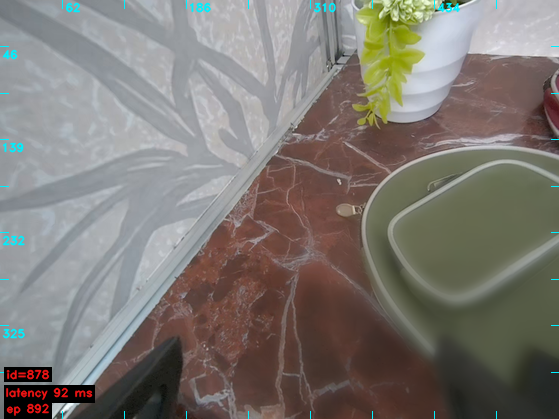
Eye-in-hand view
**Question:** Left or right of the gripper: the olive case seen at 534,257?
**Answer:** right

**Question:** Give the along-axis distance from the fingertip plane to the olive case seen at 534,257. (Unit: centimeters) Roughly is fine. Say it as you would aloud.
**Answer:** eight centimetres

